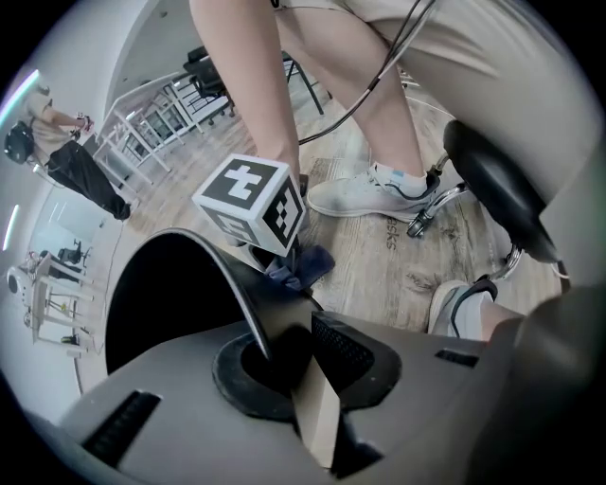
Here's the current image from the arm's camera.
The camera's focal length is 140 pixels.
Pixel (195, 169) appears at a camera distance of 732 millimeters.
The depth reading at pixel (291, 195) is 135 millimeters.
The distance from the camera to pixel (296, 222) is 157 millimeters.
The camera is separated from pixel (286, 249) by 148 millimeters.
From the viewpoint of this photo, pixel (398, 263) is 279 millimeters away.
